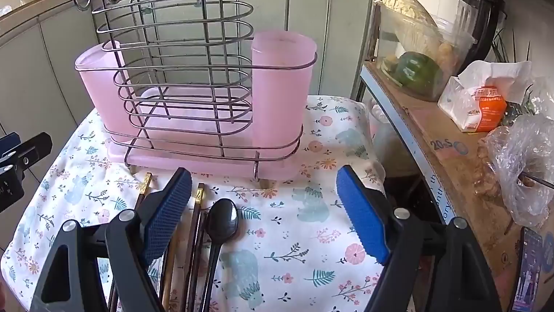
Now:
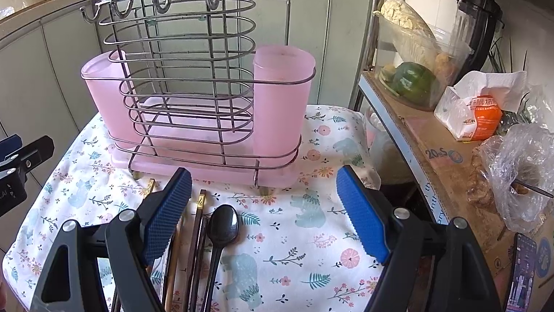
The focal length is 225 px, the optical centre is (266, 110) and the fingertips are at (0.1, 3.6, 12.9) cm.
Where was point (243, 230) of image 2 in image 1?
[243, 224]
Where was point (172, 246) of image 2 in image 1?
[170, 243]
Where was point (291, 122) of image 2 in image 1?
[292, 111]
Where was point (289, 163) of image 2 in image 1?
[290, 155]
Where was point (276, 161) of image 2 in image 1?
[276, 153]
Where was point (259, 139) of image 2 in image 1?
[259, 129]
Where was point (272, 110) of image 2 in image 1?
[272, 97]
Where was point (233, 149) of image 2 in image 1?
[231, 140]
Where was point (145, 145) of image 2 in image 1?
[141, 137]
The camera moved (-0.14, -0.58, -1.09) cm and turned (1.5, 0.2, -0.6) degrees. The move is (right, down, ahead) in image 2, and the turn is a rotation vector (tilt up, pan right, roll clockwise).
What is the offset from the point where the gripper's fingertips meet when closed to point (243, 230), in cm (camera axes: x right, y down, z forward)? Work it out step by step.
Same point in image 1: (243, 224)
Lens distortion: too large to triangulate
Depth by eye ≈ 22.9 cm
Right of the camera ≈ -2.6 cm
Down from the camera ≈ 13.5 cm
From the fingertips = (right, down, depth) − fingertips = (-2.6, 13.5, 22.9) − (0.1, 3.6, 12.9) = (-2.7, 9.9, 10.0) cm
Between the fingers? no
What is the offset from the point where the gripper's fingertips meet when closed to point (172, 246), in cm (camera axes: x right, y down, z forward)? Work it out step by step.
Same point in image 1: (170, 243)
Lens distortion: too large to triangulate
Depth by eye ≈ 19.4 cm
Right of the camera ≈ -10.0 cm
Down from the camera ≈ 14.5 cm
From the fingertips = (right, down, depth) − fingertips = (-10.0, 14.5, 19.4) − (0.1, 3.6, 12.9) = (-10.1, 10.9, 6.5) cm
Between the fingers? no
